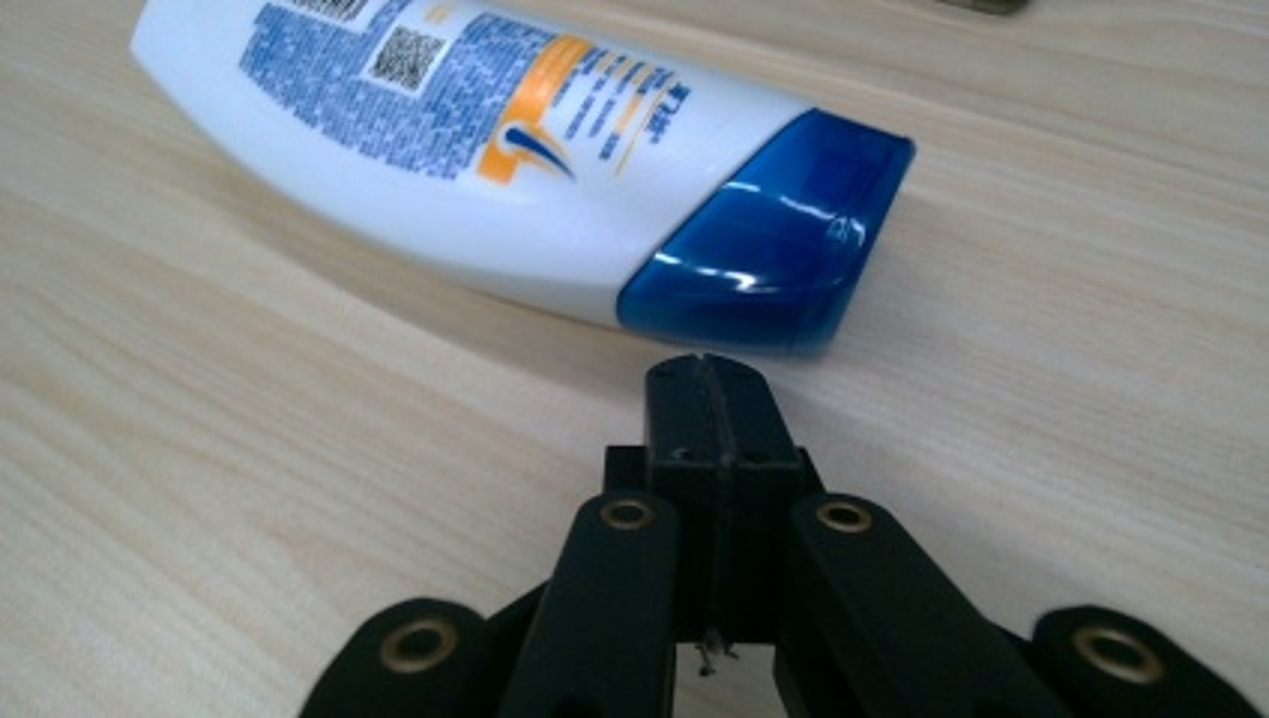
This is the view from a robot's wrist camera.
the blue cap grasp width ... 1.1 inches
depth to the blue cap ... 4.3 inches
